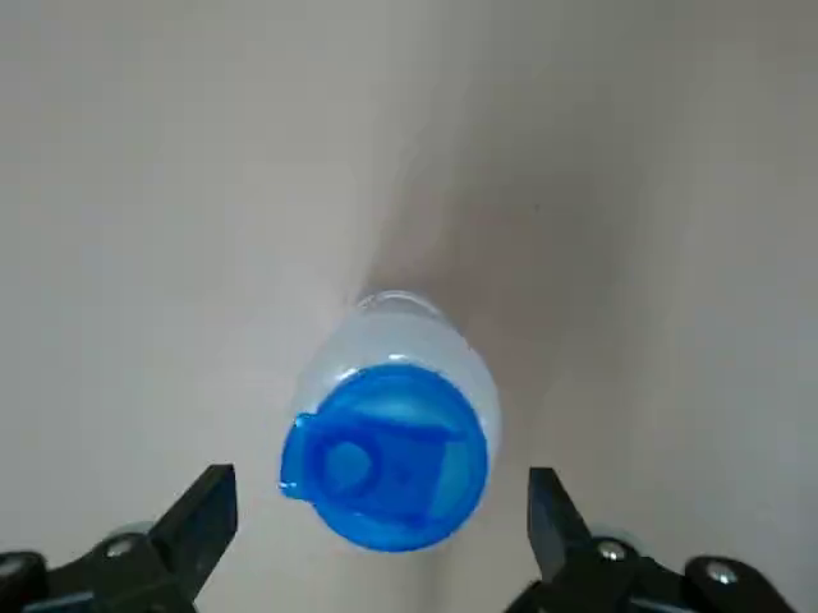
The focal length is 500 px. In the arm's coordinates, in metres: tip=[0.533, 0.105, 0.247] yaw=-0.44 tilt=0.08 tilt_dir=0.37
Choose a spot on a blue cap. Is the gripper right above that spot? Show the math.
Blue cap: at (385, 457)
Going straight down, the gripper lands at: (385, 461)
Gap right in the image ≈ 0.000 m
Gap up in the image ≈ 0.001 m
Image right, in the arm's axes = (cos(yaw), sin(yaw)) = (cos(-0.44), sin(-0.44)) = (0.905, -0.426)
Image up, in the arm's axes = (-sin(yaw), cos(yaw)) = (0.426, 0.905)
Move = gap right · image right + gap up · image up = 0.000 · (0.905, -0.426) + 0.001 · (0.426, 0.905) = (0.000, 0.001) m
Target = tip + move = (0.533, 0.105) + (0.000, 0.001) = (0.533, 0.106) m
Length of the move = √(0.000² + 0.001²) = 0.001 m
Lined up (within 0.02 m)? 0.001 < 0.02, so yes
